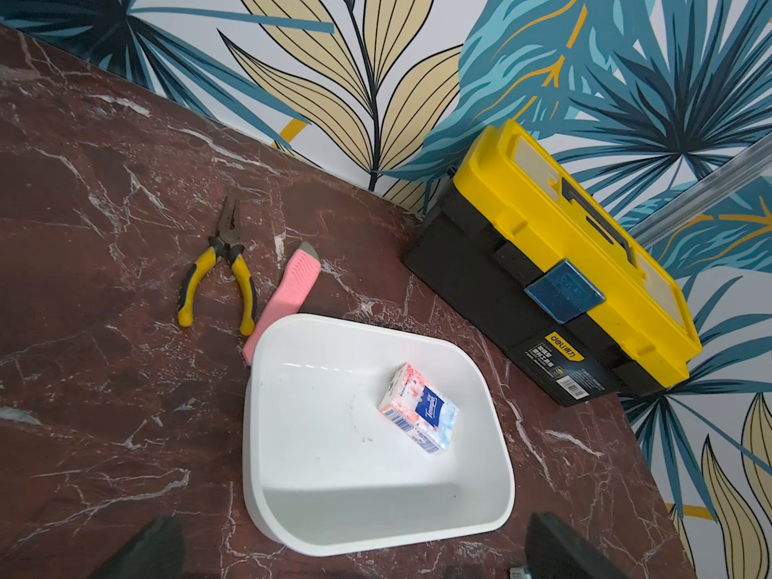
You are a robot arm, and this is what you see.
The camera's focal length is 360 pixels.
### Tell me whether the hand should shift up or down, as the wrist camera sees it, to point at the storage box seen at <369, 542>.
down

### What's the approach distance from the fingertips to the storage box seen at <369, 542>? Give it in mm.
91

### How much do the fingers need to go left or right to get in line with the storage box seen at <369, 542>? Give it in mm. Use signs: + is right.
10

